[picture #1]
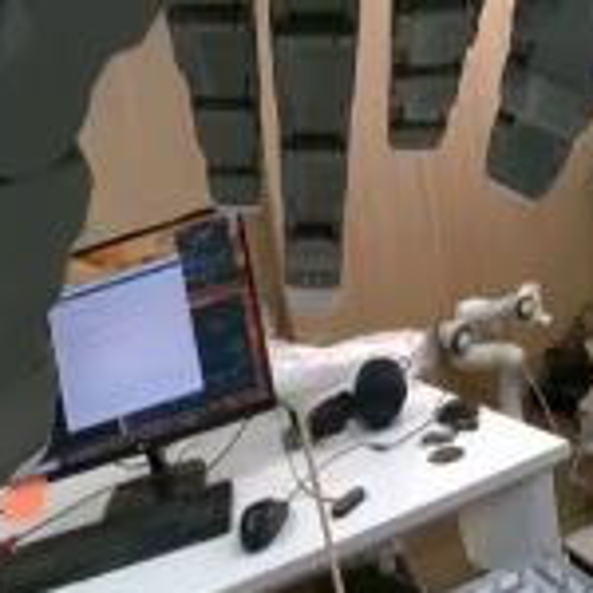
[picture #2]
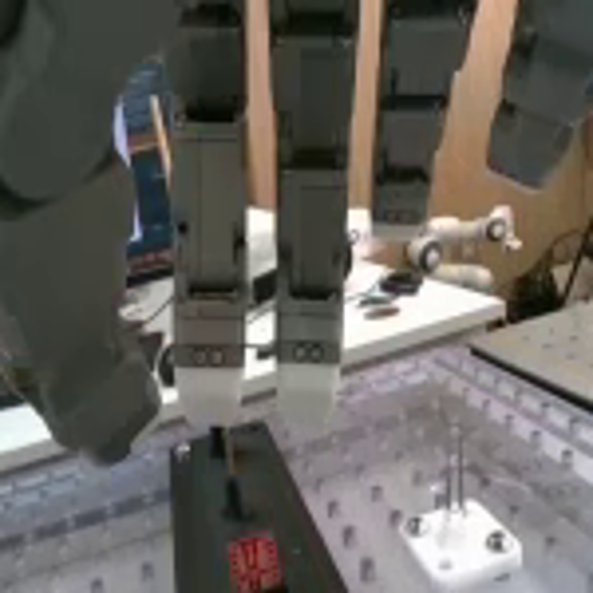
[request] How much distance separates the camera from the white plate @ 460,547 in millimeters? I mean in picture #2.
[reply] The distance from the camera to the white plate @ 460,547 is 223 millimeters.
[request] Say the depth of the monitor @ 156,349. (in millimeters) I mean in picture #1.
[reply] The distance between the lens and the monitor @ 156,349 is 1042 millimeters.
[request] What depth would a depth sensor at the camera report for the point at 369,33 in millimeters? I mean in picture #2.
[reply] The photo places the point at 369,33 at a depth of 2736 millimeters.
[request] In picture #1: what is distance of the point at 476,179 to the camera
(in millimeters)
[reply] The camera is separated from the point at 476,179 by 2967 millimeters.
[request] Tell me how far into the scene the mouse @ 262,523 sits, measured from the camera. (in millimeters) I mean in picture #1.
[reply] The mouse @ 262,523 sits 772 millimeters from the camera.
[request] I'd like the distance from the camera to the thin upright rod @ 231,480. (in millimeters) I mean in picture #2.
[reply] The camera sees the thin upright rod @ 231,480 at a depth of 285 millimeters.
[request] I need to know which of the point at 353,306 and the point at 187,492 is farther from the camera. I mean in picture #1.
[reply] Comparing the point at 353,306 with the point at 187,492, the object at greater depth is the point at 353,306.
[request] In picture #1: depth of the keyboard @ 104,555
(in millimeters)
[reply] The distance between the lens and the keyboard @ 104,555 is 836 millimeters.
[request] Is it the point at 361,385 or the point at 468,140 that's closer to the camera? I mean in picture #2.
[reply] Between the point at 361,385 and the point at 468,140, the one closer to the camera is the point at 361,385.
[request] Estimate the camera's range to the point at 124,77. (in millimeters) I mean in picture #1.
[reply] From where the picture was taken, the point at 124,77 is about 2688 millimeters away.
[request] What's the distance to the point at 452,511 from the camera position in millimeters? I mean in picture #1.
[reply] The estimated depth of the point at 452,511 from the camera is 779 millimeters.
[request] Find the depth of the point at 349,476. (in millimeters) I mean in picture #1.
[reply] The camera depth at the point at 349,476 is 914 millimeters.
